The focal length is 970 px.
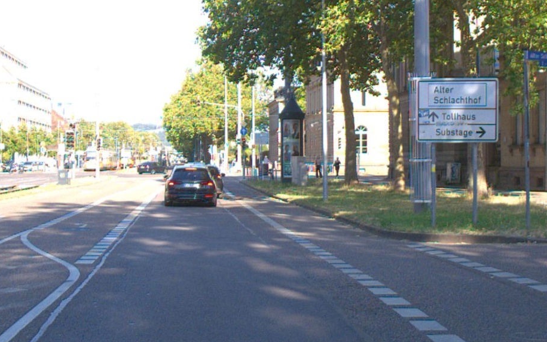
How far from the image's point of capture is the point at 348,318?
8935mm

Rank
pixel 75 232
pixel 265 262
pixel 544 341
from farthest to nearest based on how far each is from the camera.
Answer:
pixel 75 232, pixel 265 262, pixel 544 341

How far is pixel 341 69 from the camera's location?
50.5 metres

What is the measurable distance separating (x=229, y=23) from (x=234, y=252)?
32196mm

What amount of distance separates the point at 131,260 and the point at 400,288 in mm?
4713

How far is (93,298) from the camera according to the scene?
33.1ft

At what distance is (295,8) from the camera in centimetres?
4288

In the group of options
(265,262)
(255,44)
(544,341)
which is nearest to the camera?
(544,341)

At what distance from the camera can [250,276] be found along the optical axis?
11977mm

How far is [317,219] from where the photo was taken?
26457mm

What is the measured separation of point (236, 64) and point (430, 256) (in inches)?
1437

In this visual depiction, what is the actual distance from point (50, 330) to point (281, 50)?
4074cm

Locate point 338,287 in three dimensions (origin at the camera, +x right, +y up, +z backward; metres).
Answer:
(0.73, -1.24, -10.92)

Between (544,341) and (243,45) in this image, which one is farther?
(243,45)

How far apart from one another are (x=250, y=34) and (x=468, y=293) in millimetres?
39907

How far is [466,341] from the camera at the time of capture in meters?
7.80

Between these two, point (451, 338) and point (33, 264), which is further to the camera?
point (33, 264)

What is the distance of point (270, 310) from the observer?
920 cm

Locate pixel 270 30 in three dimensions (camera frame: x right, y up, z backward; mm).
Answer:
(-155, 6220, -44631)

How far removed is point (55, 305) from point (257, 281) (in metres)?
2.77

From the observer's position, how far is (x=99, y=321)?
861 centimetres

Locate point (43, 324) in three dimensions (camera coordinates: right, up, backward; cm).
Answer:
(-201, -128, -845)

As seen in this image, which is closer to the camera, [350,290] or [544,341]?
[544,341]
